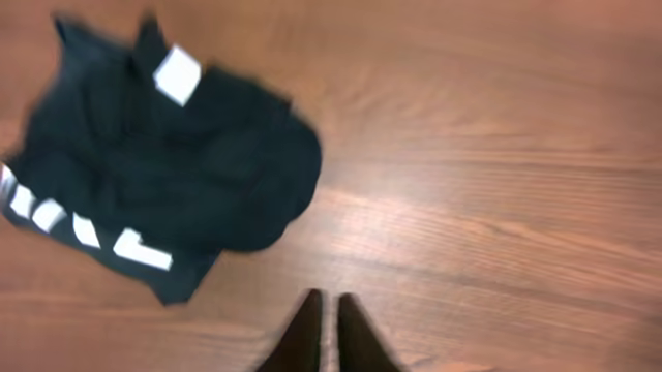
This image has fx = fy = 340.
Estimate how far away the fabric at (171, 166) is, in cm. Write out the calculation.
True size: about 25.2 cm
Edge pixels: (43, 99), (285, 227)
Size in the image = sqrt((285 - 43)^2 + (227 - 99)^2) = 274 px
Distance = focal length * true size / size in the image = 340 * 25.2 / 274 = 31.3 cm
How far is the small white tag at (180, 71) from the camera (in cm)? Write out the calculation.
True size: about 3.8 cm
Edge pixels: (165, 93), (191, 57)
Size in the image = sqrt((191 - 165)^2 + (93 - 57)^2) = 44 px
Distance = focal length * true size / size in the image = 340 * 3.8 / 44 = 29.4 cm
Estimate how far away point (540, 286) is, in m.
0.392
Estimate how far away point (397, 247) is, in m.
0.383
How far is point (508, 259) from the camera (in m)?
0.393
